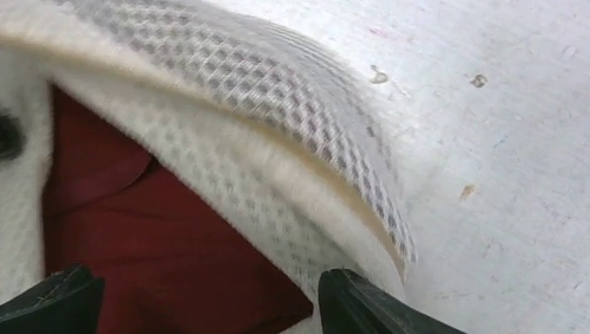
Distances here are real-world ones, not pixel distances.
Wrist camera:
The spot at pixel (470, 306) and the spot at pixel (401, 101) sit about 8.4 centimeters from each other.
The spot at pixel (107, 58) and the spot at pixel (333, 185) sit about 7.1 centimeters from each other.
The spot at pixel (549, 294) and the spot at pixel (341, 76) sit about 11.3 centimeters from each other.
